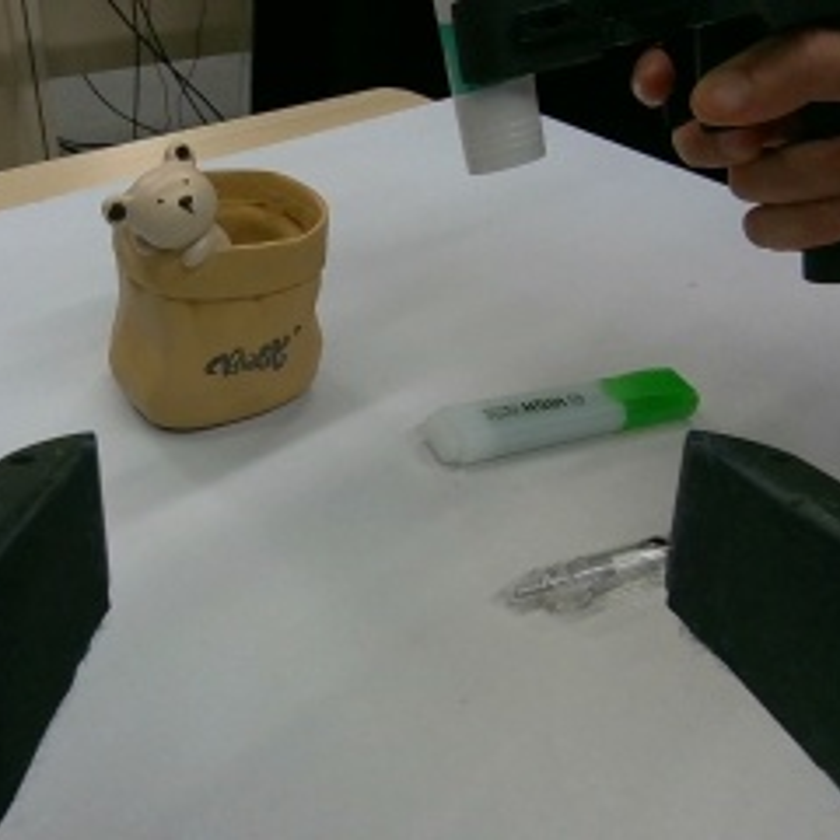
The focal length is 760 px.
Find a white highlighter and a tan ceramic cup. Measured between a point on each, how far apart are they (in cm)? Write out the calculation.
White highlighter: pixel (495, 428), depth ~ 29.1 cm
Tan ceramic cup: pixel (218, 341), depth ~ 26.8 cm
Difference in the image plane ~ 10.7 cm
Depth difference = 29.1 - 26.8 = 2.3 cm
Straight-line distance = sqrt(difference in the image plane**2 + depth difference**2) = sqrt(10.7**2 + 2.3**2) = 10.9 cm
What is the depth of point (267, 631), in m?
0.230
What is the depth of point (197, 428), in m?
0.291
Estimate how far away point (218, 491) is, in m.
0.272
